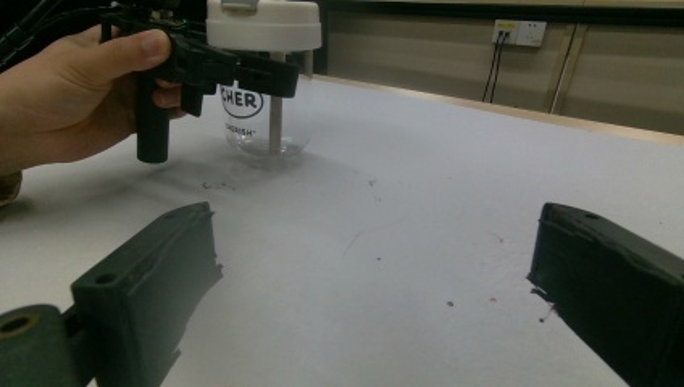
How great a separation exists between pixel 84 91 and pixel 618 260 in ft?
0.891

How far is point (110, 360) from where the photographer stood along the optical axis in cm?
6.1

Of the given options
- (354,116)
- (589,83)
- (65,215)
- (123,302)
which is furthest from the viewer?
(589,83)

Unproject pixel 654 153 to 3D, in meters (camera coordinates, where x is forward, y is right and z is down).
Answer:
(0.319, 0.287, -0.036)

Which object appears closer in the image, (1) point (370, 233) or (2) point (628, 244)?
(2) point (628, 244)

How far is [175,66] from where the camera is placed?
0.702ft

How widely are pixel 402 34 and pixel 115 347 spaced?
1.634 meters

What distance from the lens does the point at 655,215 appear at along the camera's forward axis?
23.7 cm

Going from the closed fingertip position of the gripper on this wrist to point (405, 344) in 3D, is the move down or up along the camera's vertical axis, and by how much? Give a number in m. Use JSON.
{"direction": "down", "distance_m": 0.060}

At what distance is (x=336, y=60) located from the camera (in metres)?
1.710

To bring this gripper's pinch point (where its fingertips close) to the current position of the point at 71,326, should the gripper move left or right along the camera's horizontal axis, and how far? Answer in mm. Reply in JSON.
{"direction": "left", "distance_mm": 55}

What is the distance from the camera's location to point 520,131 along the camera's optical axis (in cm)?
36.7

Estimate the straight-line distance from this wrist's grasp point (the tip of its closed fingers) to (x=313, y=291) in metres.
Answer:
0.085

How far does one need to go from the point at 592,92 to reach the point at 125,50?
152.0 centimetres

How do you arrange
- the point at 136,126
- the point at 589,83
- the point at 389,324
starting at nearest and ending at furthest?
1. the point at 389,324
2. the point at 136,126
3. the point at 589,83

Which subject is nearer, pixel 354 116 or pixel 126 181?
pixel 126 181

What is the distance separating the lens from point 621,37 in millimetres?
1163

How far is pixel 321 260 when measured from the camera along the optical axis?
202 mm

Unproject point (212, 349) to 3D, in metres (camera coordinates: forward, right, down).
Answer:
(0.153, -0.057, 0.069)

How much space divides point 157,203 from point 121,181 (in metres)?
0.058

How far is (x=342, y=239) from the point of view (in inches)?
8.58

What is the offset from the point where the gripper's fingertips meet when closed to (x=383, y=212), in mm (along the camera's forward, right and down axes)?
(131, 20, 7)

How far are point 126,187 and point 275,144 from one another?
12.2 centimetres

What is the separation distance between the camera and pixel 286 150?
0.287 m

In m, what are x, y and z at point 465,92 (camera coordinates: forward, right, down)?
(1.488, 0.527, -0.427)

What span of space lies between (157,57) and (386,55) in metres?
1.502

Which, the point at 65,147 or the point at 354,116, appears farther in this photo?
the point at 354,116
